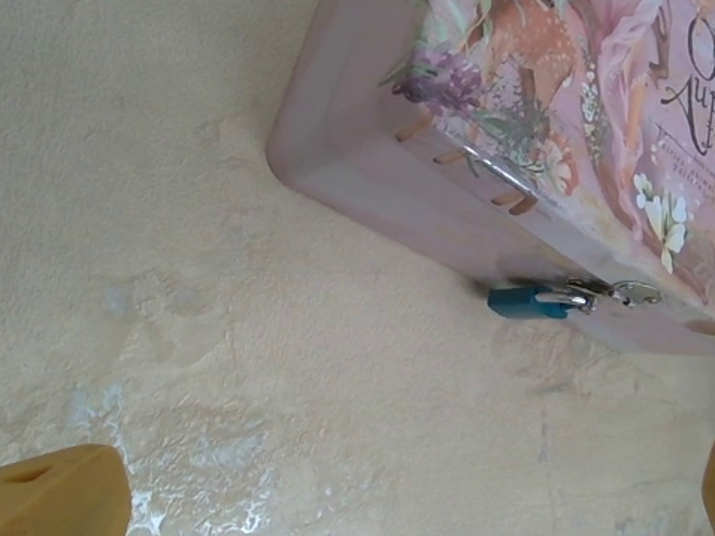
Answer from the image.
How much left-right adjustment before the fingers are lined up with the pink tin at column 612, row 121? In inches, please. 2.7 inches right
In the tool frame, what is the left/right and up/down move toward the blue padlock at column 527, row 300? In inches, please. 1.9 inches right / 1.9 inches down
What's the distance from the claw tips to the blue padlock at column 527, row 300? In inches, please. roughly 5.9 inches
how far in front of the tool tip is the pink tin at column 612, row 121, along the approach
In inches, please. roughly 4.9 inches
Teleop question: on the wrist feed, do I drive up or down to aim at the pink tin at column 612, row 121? up
